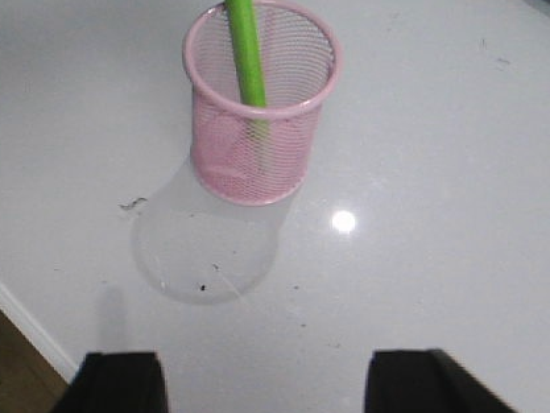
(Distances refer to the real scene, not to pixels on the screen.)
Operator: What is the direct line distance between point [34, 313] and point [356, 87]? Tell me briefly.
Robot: Roughly 0.281 m.
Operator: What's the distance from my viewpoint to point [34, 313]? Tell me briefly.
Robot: Looks like 0.377 m.
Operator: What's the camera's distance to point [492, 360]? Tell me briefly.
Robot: About 0.393 m from the camera.
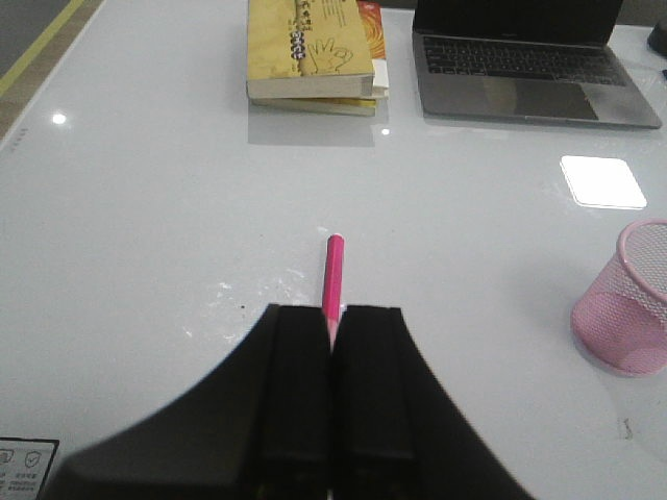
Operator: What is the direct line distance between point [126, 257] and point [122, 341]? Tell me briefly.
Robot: Roughly 0.088 m.
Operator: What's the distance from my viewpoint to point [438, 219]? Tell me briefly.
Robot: Looks like 0.526 m.
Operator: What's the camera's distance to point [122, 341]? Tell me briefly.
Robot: About 0.413 m from the camera.
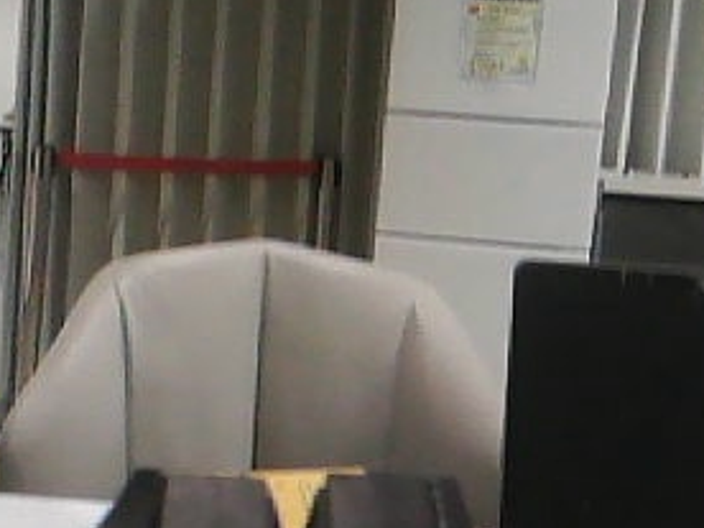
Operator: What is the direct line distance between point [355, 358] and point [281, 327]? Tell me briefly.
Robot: Roughly 0.080 m.
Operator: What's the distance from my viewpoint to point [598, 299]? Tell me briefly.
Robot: Looks like 0.859 m.
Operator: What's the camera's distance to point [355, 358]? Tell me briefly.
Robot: About 1.213 m from the camera.
